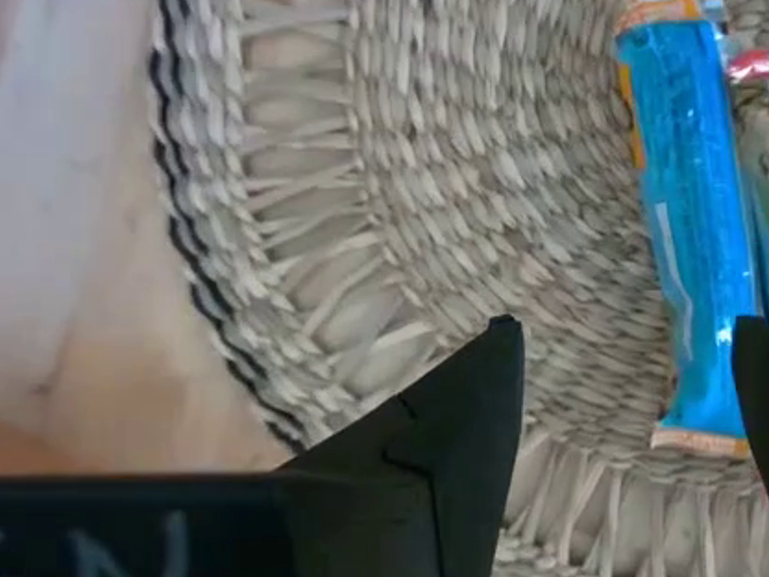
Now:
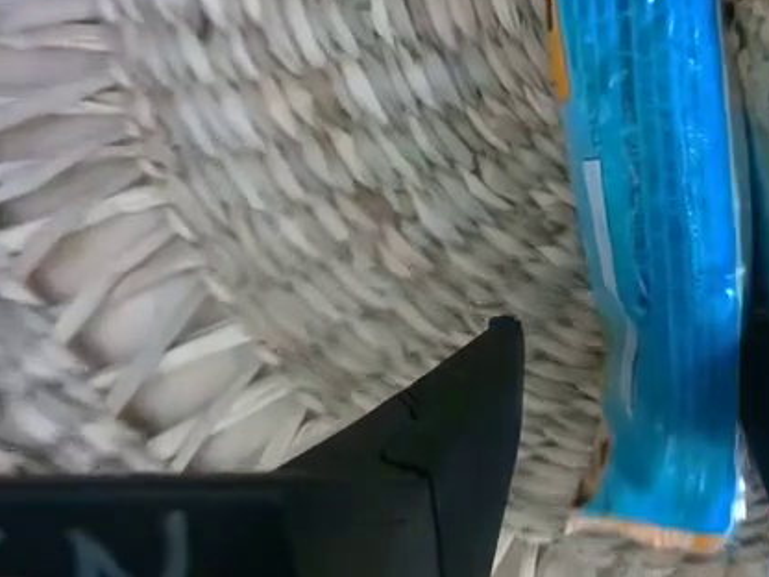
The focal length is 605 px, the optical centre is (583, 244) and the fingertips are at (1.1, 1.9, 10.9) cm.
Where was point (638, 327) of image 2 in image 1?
[693, 301]
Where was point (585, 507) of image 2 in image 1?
[664, 420]
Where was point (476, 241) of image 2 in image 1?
[581, 260]
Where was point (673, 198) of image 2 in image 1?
[710, 221]
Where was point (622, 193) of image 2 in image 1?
[679, 220]
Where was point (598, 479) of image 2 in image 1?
[671, 403]
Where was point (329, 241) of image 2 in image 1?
[486, 263]
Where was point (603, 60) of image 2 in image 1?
[665, 145]
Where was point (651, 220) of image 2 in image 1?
[698, 234]
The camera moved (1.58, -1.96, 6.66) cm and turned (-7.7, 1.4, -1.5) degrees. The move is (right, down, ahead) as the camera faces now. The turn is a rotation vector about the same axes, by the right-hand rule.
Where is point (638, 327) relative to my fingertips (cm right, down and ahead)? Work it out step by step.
In image 1: (693, 301)
Lens distortion: small
With the camera's turn undone = (693, 301) rotated by (7.7, -1.4, 1.5) degrees = (677, 222)
Shift in y = 222 - 327 = -105 px
Pixels from centre = 222 - 244 = -22 px
Depth = (focal length * move down - pixels from centre * move ahead) / shift = (605 * (-1.96) - (-22) * 6.66) / (-105) = (-1185.8 - (-146.52)) / (-105) = -1039.28 / (-105) = 9.9 cm
Right of the camera = (x - centre x) * depth / focal length = (638 - 583) * 9.9 / 605 = 0.9 cm
Down from the camera = (y - centre y) * depth / focal length = (327 - 244) * 9.9 / 605 = 1.4 cm
From the fingertips = (right, down, depth) - fingertips = (0.9, 1.4, 9.9) - (1.1, 1.9, 10.9) = (-0.2, -0.5, -1.0) cm
Would closing now pinch that exact spot? yes
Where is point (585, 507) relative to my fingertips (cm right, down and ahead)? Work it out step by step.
In image 1: (664, 420)
Lens distortion: small
With the camera's turn undone = (664, 420) rotated by (7.7, -1.4, 1.5) degrees = (643, 336)
Shift in y = 336 - 507 = -171 px
Pixels from centre = 336 - 244 = 92 px
Depth = (focal length * move down - pixels from centre * move ahead) / shift = (605 * (-1.96) - 92 * 6.66) / (-171) = (-1185.8 - 612.72) / (-171) = -1798.52 / (-171) = 10.5 cm
Right of the camera = (x - centre x) * depth / focal length = (585 - 583) * 10.5 / 605 = 0.0 cm
Down from the camera = (y - centre y) * depth / focal length = (507 - 244) * 10.5 / 605 = 4.6 cm
From the fingertips = (right, down, depth) - fingertips = (0.0, 4.6, 10.5) - (1.1, 1.9, 10.9) = (-1.1, 2.7, -0.4) cm
Would closing now pinch that exact spot? no
